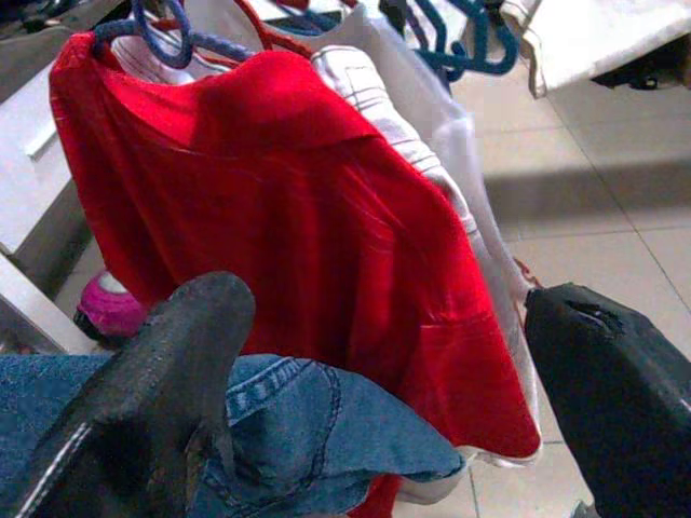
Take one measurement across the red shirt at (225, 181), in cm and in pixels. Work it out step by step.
True span: about 33.4 cm
Endpoints: (50, 97), (492, 311)
Span in pixels = sqrt((492 - 50)^2 + (311 - 97)^2) = 491 px
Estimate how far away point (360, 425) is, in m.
0.268
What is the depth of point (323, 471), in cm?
25.1
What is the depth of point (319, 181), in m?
0.243
